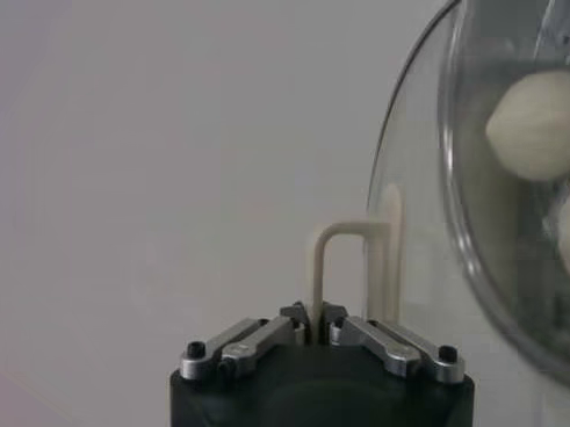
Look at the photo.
Query: Distance of the spot at [246, 52] from the lens?
Result: The spot at [246, 52] sits 470 millimetres from the camera.
Query: Distance of the buns @ [543, 122] from the lens?
Result: The buns @ [543, 122] sits 241 millimetres from the camera.
Query: Distance of the spot at [100, 301] from the lens?
Result: The spot at [100, 301] sits 519 millimetres from the camera.
Query: Distance of the spot at [6, 140] from the lens?
Result: The spot at [6, 140] sits 493 millimetres from the camera.
